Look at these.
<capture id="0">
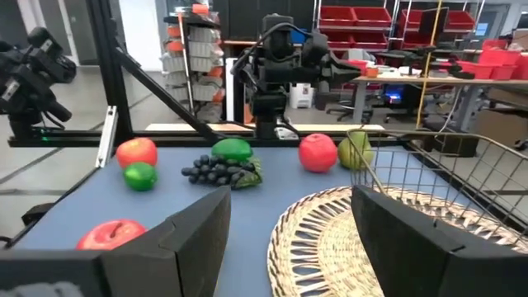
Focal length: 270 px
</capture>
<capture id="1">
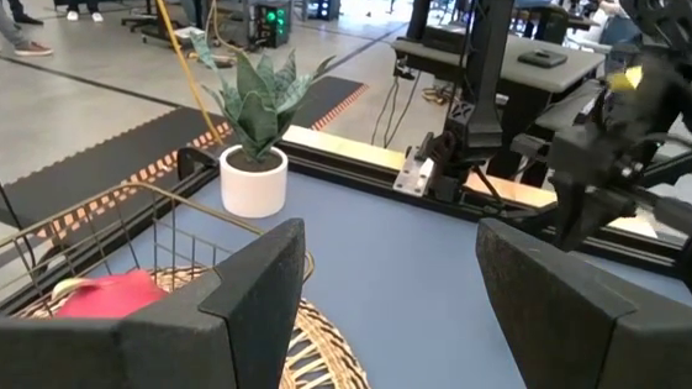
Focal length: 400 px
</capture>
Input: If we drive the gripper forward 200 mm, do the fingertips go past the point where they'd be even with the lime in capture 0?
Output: No.
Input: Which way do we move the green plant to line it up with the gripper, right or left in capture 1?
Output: right
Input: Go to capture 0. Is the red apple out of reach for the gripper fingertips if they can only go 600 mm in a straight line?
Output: No.
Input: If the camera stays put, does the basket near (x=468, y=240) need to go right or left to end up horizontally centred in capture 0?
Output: left
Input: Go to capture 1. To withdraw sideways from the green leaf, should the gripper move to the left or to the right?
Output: right
